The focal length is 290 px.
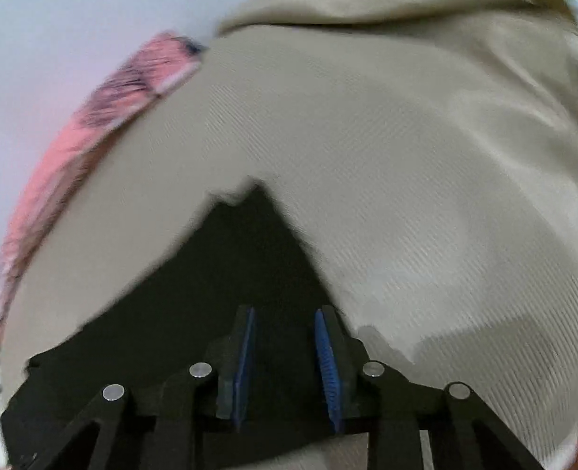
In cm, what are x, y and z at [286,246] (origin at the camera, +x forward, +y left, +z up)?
(18.4, 0.2, -0.7)

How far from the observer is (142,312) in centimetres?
21.9

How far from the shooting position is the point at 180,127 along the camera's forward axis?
11.99 inches

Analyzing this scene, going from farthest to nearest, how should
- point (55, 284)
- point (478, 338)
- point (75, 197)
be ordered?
point (75, 197) > point (55, 284) > point (478, 338)

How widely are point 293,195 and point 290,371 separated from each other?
0.371ft

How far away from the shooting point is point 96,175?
0.396 metres

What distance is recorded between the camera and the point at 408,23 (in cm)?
26.6

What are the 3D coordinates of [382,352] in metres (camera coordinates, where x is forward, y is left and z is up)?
(0.133, -0.047, -0.059)

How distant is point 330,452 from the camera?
0.122 metres

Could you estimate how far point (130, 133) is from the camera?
388 mm

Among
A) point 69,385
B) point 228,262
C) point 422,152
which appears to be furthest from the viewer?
point 69,385

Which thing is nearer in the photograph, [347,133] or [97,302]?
[347,133]

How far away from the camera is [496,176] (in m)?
0.138

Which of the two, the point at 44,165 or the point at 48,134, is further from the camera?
the point at 48,134

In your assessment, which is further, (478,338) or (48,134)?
(48,134)

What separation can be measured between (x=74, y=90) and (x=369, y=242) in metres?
0.629

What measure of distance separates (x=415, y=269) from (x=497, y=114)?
0.448 feet

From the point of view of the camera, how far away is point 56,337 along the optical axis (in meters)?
0.293

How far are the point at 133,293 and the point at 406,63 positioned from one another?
324 millimetres

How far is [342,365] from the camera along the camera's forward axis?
3.22 inches

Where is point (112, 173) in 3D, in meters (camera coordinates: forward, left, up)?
(0.362, 0.256, 0.091)

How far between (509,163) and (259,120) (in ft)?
0.657

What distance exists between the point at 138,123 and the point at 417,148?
0.400m
